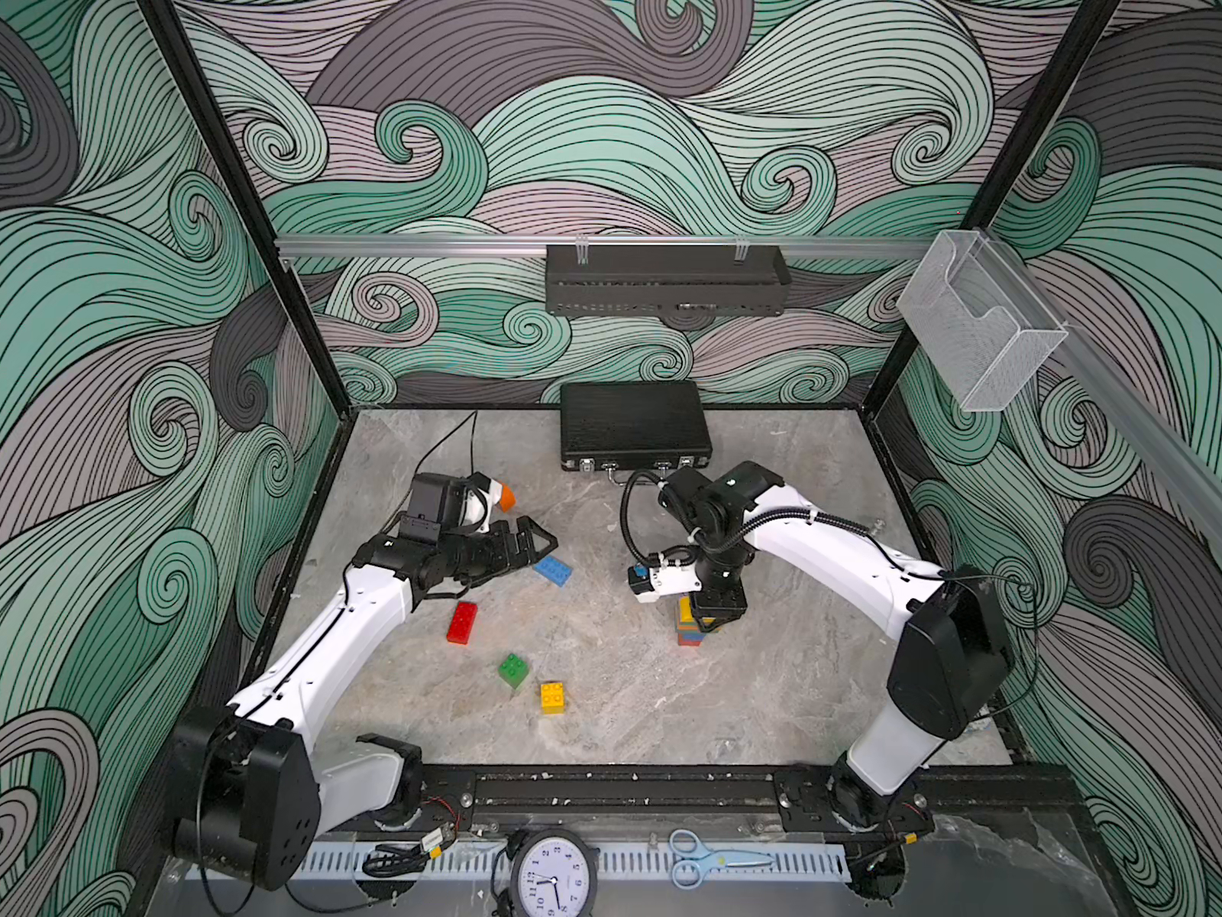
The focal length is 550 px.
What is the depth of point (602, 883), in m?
0.70
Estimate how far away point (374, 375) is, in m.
1.22
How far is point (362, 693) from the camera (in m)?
0.85
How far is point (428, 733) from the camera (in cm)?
81.0
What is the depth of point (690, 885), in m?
0.69
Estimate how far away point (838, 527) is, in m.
0.54
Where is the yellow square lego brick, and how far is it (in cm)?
(552, 695), 80.7 cm
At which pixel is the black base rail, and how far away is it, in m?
(724, 785), 0.769 m
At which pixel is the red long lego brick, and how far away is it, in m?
(465, 614), 0.909 m
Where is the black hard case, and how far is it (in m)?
(601, 424), 1.126 m
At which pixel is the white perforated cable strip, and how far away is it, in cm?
(640, 861), 71.1 cm
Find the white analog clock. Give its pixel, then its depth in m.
(554, 873), 0.679 m
